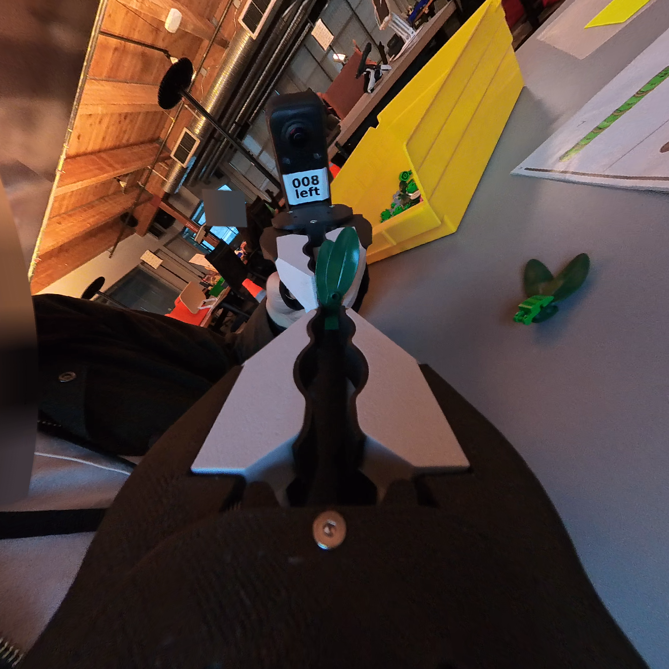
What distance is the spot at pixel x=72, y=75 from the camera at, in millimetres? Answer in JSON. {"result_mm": 2625}
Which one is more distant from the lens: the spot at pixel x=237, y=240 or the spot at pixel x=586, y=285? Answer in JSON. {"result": "spot at pixel x=237, y=240"}
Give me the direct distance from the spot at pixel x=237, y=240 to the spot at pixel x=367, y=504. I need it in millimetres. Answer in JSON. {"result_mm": 3790}
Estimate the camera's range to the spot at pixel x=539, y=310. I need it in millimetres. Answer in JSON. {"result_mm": 160}
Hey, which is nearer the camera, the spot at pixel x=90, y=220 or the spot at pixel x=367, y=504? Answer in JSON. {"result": "spot at pixel x=367, y=504"}
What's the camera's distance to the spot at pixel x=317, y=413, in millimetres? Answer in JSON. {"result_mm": 251}
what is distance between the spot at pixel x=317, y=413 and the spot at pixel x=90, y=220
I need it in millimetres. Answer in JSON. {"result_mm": 6403}
